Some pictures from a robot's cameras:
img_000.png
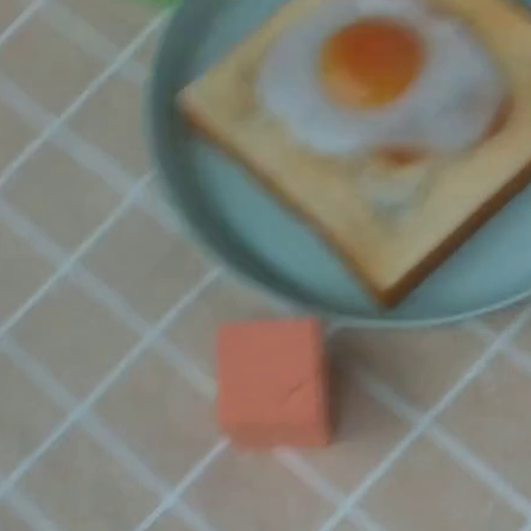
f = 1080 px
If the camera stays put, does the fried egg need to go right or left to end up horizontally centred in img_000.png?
Left
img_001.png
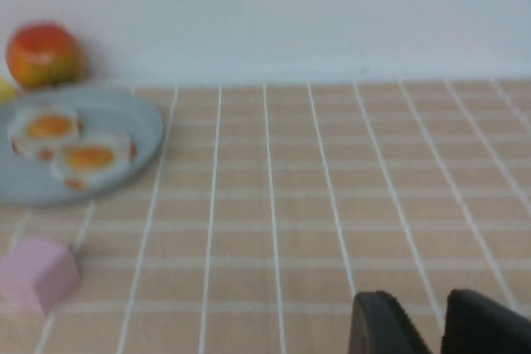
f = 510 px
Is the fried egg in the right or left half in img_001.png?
Left
